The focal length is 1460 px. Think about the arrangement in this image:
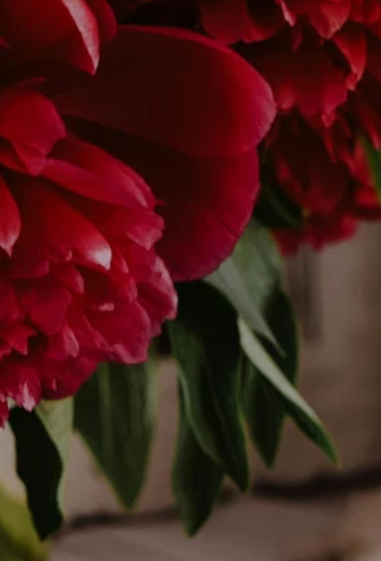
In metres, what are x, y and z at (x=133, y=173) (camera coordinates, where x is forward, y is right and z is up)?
(0.32, -0.01, 0.02)

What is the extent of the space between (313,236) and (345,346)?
38 cm

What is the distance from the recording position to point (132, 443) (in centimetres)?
49

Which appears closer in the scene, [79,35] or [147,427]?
[79,35]

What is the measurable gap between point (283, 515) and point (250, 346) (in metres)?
0.40

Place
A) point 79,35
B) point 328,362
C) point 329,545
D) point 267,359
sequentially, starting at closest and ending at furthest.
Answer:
point 79,35, point 267,359, point 329,545, point 328,362

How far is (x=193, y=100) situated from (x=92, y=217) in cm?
4

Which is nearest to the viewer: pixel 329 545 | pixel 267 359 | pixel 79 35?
pixel 79 35

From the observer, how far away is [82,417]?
1.58 feet

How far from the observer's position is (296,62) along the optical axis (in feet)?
1.19

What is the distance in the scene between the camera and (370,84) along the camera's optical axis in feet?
1.26

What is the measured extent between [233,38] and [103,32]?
0.13 ft

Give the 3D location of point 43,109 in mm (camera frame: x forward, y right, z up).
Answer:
(308, -31, 36)

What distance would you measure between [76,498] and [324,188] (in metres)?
0.41

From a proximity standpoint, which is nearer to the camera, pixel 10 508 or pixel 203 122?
pixel 203 122

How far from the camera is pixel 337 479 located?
0.87m

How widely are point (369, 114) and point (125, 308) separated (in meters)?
0.10

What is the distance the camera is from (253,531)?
80 cm

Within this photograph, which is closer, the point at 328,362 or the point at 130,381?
the point at 130,381

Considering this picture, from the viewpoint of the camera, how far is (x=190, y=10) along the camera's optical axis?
0.37 meters

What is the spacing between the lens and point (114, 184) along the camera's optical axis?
0.31m

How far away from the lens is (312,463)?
2.84 ft

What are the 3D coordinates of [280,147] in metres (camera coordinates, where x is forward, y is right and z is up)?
(0.41, 0.03, 0.04)
